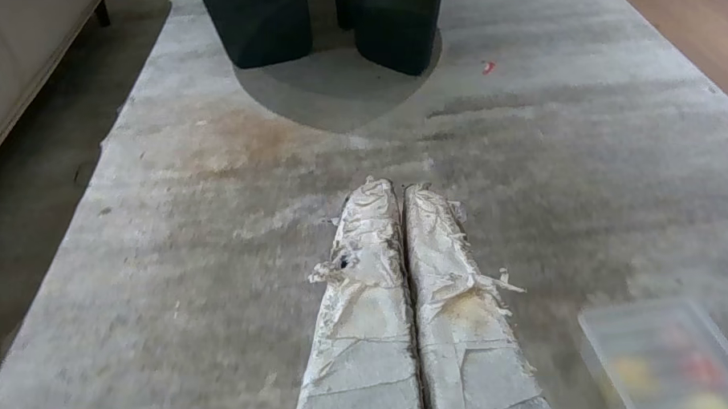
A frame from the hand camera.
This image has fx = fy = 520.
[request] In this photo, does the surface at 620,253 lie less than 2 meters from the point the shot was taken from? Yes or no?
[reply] Yes
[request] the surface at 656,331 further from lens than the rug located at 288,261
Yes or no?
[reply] No
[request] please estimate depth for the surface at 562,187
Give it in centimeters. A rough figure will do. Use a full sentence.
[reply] The surface at 562,187 has a depth from the camera of 105 centimeters.
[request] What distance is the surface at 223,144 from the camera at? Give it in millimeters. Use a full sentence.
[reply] Measured from the camera, the surface at 223,144 is 1231 millimeters away.
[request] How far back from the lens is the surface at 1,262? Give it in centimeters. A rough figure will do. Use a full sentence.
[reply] Looking through the camera, the surface at 1,262 is about 99 centimeters away.
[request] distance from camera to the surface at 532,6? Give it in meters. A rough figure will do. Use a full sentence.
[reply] Relative to the camera, the surface at 532,6 sits at a depth of 1.67 meters.
